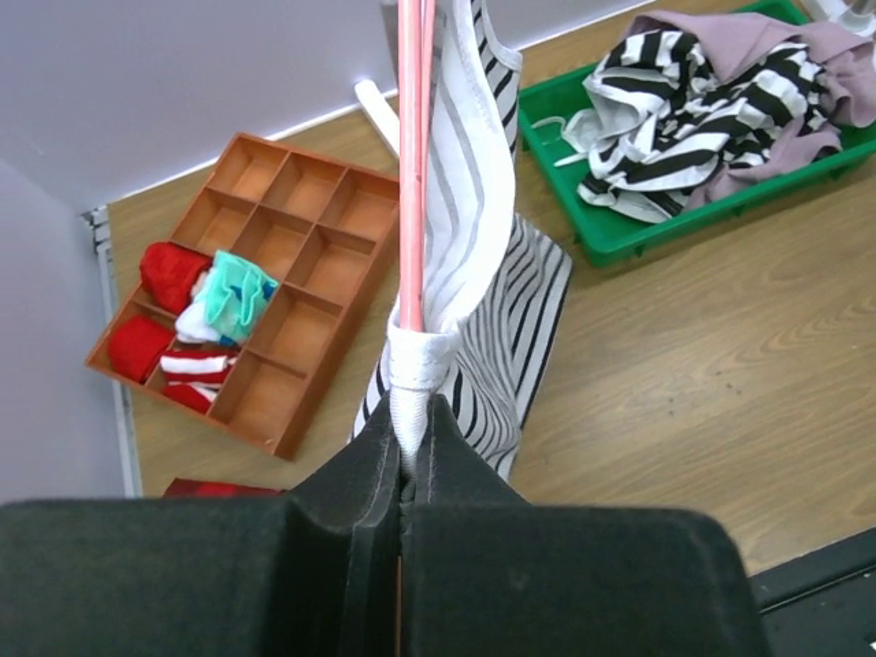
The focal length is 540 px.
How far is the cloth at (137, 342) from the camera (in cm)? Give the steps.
True size ≈ 7.0 cm
Edge pixels: (119, 373), (152, 319)
Size in the image = √((152 - 119)² + (373 - 319)²) = 63 px
Depth = focal length × true size / size in the image = 540 × 7.0 / 63 = 60.0 cm
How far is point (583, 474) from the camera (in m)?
0.54
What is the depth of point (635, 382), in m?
0.56
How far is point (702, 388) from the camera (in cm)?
55.4
